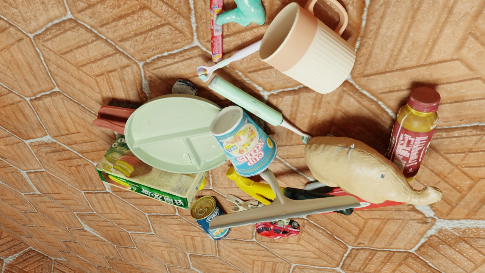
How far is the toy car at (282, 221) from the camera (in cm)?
85.1
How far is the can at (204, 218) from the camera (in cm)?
96.0
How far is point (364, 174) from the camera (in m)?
0.535
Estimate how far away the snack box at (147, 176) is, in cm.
83.6
